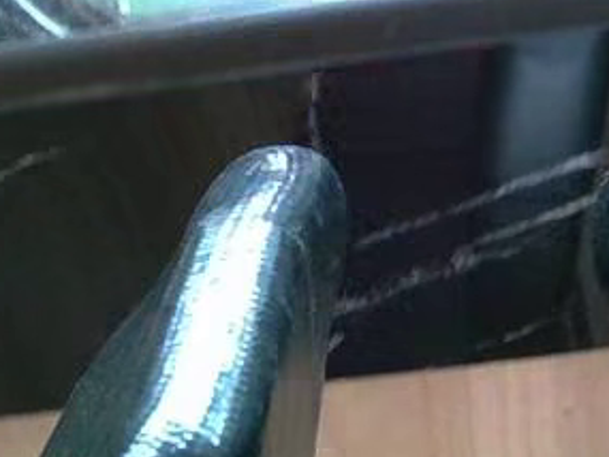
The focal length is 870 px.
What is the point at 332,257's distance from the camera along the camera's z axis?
9.2cm

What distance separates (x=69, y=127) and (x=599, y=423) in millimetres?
184

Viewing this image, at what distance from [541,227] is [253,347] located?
0.149 metres

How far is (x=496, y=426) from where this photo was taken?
27.4 centimetres

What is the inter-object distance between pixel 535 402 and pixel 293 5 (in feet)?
0.507

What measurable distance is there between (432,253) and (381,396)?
0.076m

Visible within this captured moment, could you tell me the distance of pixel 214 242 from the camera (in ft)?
0.244

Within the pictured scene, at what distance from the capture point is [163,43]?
17.7 centimetres

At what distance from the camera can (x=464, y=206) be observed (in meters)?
0.198

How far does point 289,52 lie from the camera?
17.4 centimetres

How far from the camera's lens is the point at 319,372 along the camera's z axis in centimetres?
8.6

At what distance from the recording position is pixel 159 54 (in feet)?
0.585

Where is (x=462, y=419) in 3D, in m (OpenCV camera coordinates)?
(0.050, 0.060, 0.273)

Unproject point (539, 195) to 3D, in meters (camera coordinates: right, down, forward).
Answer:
(0.054, -0.008, 0.194)

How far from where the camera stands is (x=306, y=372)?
7.7 cm

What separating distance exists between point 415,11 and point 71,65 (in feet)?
0.234

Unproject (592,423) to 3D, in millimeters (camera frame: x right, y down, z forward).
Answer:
(91, 62, 270)

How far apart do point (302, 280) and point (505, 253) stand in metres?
0.139
